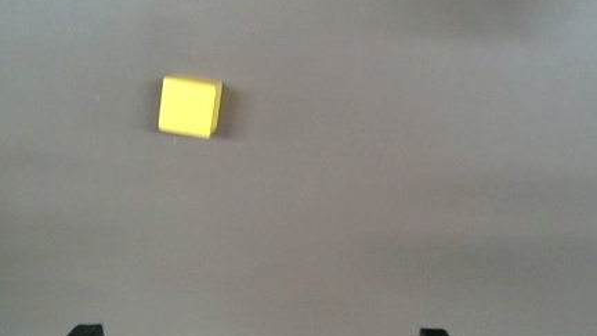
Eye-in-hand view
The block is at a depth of 19.9in.
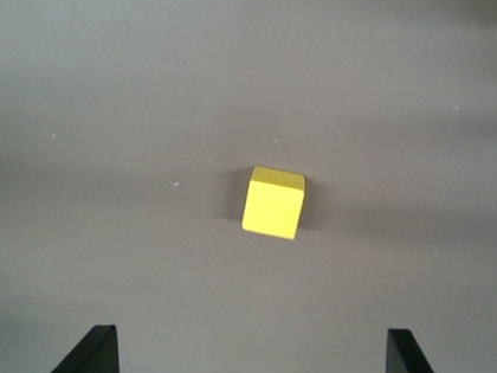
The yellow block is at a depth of 16.5in.
